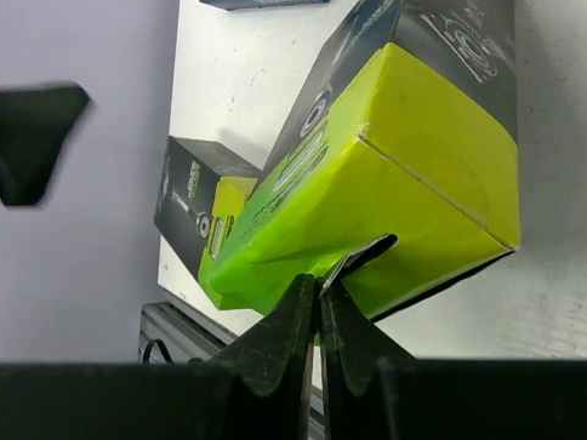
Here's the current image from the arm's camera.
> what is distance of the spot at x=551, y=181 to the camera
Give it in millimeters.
about 214mm
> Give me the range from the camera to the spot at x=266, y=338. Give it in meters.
about 0.093m
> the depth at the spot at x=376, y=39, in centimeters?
about 15.2cm
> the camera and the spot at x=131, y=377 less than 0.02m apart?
no
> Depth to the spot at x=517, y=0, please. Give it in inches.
about 9.1in
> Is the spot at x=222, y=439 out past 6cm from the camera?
no
